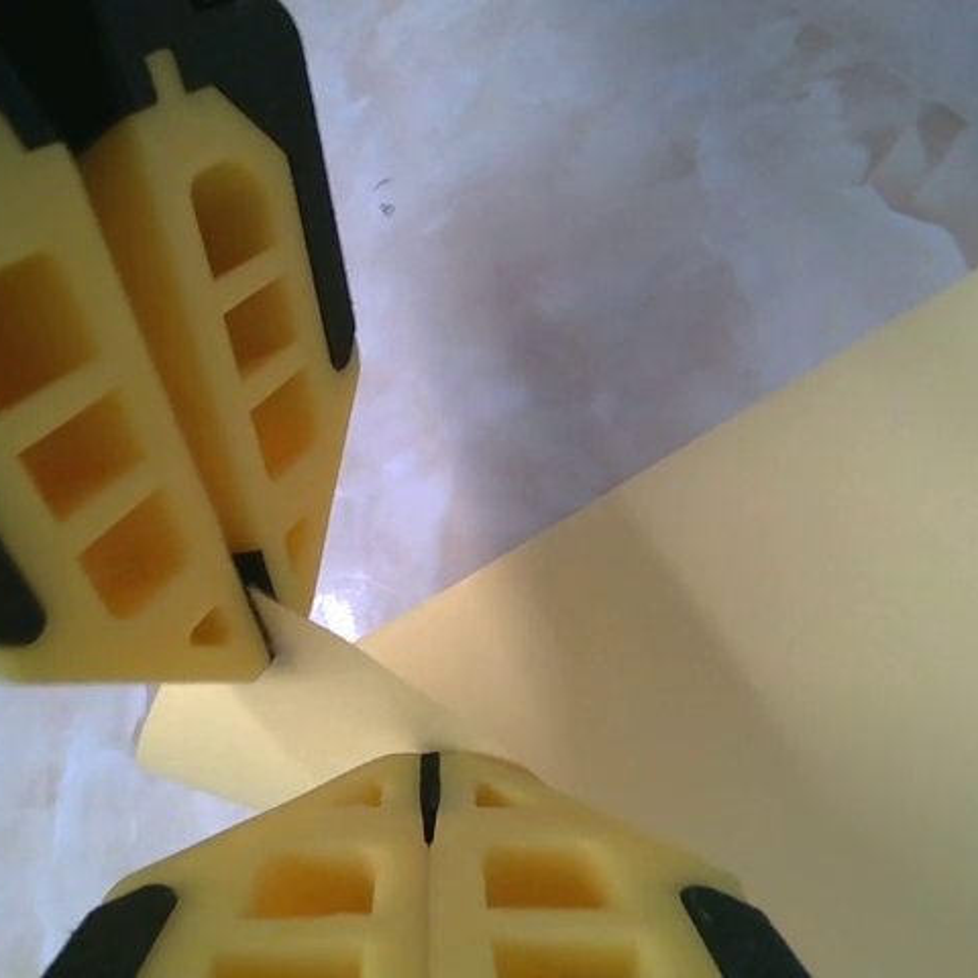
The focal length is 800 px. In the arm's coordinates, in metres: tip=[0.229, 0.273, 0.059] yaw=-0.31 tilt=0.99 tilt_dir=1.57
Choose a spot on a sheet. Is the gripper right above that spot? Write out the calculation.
Sheet: pixel (795, 591)
Spot straight below the gripper: (554, 831)
Offset right in the image ≈ 0.043 m
Offset up in the image ≈ 0.035 m
Image right, in the arm's axes = (cos(yaw), sin(yaw)) = (cos(-0.31), sin(-0.31)) = (0.952, -0.305)
Image up, in the arm's axes = (-sin(yaw), cos(yaw)) = (0.305, 0.952)
Move = offset right · image right + offset up · image up = 0.043 · (0.952, -0.305) + 0.035 · (0.305, 0.952) = (0.052, 0.020) m
New position = tip + move = (0.229, 0.273) + (0.052, 0.020) = (0.281, 0.293) m
Distance to move = √(0.052² + 0.020²) = 0.056 m
Lined up (within 0.02 m)? 0.056 ≥ 0.02, so no
